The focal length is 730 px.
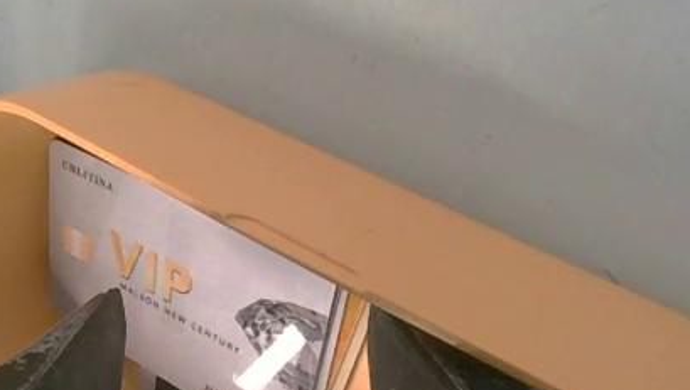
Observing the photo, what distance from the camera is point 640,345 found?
11.8 centimetres

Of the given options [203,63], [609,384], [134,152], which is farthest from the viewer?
[203,63]

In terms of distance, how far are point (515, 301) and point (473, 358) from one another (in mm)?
15

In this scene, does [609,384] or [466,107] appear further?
[466,107]

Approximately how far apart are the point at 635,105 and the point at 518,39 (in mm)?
21

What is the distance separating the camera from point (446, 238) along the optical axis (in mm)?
130

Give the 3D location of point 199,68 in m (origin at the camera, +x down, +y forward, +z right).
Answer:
(-0.028, 0.162, -0.033)

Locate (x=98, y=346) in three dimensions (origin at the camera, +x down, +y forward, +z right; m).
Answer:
(0.025, 0.117, -0.041)

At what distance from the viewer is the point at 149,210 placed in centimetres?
16.9

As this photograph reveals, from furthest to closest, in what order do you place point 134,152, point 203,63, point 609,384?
point 203,63 > point 134,152 > point 609,384

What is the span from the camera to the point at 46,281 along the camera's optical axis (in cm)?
19.9

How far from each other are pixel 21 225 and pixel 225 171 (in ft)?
0.28

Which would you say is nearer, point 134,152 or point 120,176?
point 134,152

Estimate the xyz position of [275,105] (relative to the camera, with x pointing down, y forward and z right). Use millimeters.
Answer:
(-19, 156, -15)

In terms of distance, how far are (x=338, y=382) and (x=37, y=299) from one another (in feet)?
0.31

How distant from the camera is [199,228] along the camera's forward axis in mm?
164

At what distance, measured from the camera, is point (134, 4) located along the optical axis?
165mm

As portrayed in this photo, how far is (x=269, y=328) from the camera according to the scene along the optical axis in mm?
164

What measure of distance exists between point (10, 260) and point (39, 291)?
1.5 centimetres

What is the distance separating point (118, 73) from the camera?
6.43 inches

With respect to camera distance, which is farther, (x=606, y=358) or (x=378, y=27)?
(x=378, y=27)

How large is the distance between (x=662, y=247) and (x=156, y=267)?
0.11 meters

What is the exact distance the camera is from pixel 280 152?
144mm
